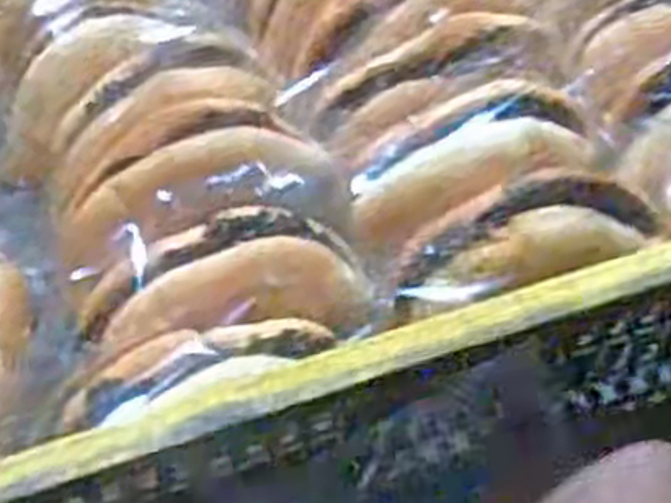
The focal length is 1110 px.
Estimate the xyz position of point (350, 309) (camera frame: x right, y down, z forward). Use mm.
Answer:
(7, 27, 529)

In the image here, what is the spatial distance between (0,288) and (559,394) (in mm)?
270

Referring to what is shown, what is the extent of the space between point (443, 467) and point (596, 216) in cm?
14.1

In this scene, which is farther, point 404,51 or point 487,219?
point 404,51

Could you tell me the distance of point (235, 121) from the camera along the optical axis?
1.818ft

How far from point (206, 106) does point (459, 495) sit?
226 millimetres

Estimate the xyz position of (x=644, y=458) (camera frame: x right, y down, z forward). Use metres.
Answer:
(0.125, 0.083, 0.464)

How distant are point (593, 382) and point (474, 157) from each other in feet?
0.402

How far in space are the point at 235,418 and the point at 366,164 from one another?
18.3cm

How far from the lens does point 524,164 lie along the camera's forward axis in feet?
1.789

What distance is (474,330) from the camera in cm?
42.8

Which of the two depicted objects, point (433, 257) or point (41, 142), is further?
point (41, 142)

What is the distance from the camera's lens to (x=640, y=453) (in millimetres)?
466

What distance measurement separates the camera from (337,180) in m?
0.547

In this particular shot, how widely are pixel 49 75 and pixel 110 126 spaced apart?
0.056 metres

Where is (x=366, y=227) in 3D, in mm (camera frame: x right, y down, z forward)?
(15, -12, 547)

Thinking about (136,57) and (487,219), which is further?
(136,57)

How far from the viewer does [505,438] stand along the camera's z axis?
1.790ft

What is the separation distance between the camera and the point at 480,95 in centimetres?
55.4

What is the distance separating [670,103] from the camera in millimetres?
590

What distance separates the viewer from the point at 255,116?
1.811ft
